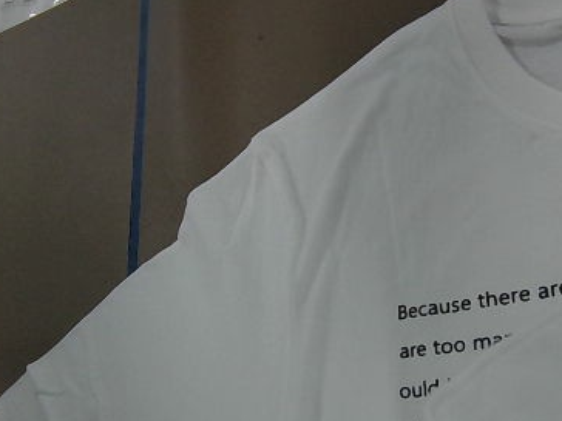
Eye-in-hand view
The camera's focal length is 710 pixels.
In this photo, of the surface at (19, 48) and the surface at (383, 215), the more distant one is the surface at (19, 48).
Judging by eye, the surface at (406, 121) is 44.3 centimeters from the camera.
Seen from the camera, the surface at (267, 346) lies at a depth of 45.7 centimeters.
The camera depth at the surface at (504, 256) is 38.1 centimeters.
Measured from the camera, the surface at (420, 181) is 42.5 centimeters away.
The distance from the camera to the surface at (113, 266) is 56.4 centimeters.
